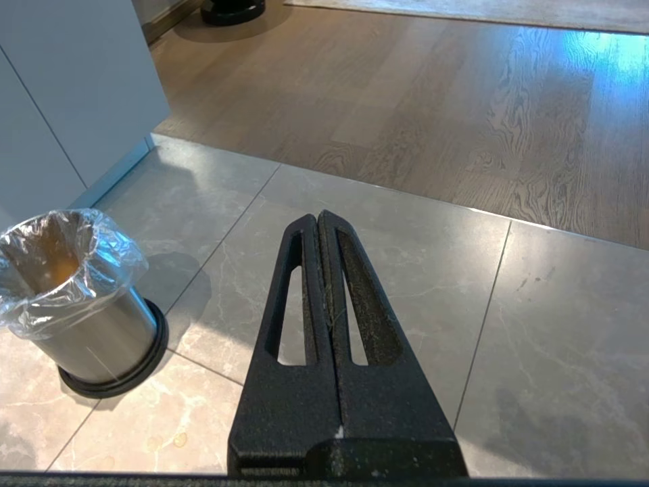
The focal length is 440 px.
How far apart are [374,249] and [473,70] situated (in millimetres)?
823

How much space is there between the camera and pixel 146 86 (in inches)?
42.54

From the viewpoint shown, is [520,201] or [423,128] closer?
[520,201]

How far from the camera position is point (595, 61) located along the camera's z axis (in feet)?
4.64

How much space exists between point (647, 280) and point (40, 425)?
1.19 metres

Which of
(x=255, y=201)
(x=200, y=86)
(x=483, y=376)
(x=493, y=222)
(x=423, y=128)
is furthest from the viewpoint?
(x=200, y=86)

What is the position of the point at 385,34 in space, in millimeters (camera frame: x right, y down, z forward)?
(217, -775, 1628)

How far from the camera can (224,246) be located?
1004 millimetres

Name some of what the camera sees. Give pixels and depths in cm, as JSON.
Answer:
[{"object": "trash bin", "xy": [65, 297], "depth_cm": 58.6}]

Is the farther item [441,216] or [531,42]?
[531,42]

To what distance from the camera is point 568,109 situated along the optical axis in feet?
4.16

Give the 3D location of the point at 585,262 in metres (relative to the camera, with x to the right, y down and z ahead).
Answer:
(0.525, 0.039, 0.922)

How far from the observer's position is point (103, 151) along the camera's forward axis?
1020 mm

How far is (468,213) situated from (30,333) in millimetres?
895

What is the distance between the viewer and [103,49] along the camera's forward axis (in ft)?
3.09

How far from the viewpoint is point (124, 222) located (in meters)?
1.06

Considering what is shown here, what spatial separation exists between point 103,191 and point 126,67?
1.074 feet

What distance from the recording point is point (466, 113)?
128.8 centimetres
